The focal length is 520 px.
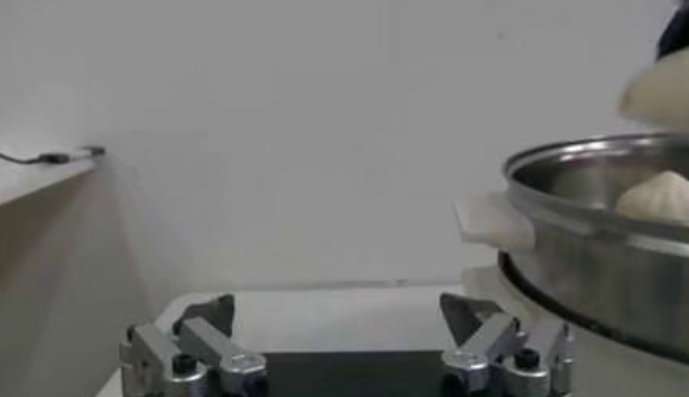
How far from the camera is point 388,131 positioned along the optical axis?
68.2 cm

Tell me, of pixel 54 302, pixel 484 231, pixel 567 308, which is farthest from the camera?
pixel 54 302

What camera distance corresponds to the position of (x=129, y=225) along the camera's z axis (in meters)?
0.734

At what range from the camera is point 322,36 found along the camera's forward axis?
65.8 centimetres

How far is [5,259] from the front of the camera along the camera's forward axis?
0.758 metres

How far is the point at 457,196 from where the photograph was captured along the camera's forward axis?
0.700m

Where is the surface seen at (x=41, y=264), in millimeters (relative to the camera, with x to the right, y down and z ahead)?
(-461, 100, 757)

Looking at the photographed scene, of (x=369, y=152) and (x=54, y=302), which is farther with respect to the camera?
(x=54, y=302)

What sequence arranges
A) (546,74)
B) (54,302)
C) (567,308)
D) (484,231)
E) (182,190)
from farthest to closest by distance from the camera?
(54,302)
(182,190)
(546,74)
(484,231)
(567,308)

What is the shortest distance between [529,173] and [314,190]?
332mm

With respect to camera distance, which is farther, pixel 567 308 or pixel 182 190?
pixel 182 190

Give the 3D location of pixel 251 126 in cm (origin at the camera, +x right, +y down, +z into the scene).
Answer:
(-12.6, -9.8, 69.0)

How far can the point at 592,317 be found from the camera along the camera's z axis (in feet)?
0.987

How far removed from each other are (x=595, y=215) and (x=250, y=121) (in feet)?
1.623

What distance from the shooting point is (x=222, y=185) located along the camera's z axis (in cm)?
71.3

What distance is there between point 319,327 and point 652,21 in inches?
21.45

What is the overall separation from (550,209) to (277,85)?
0.447 metres

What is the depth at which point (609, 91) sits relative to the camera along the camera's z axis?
657 millimetres

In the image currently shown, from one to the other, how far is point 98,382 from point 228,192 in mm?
386

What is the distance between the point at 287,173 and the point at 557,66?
370mm

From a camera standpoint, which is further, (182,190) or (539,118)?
(182,190)

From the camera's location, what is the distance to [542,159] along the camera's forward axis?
45.2 cm

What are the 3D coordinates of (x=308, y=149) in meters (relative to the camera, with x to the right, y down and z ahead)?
(-0.050, -0.066, 0.694)
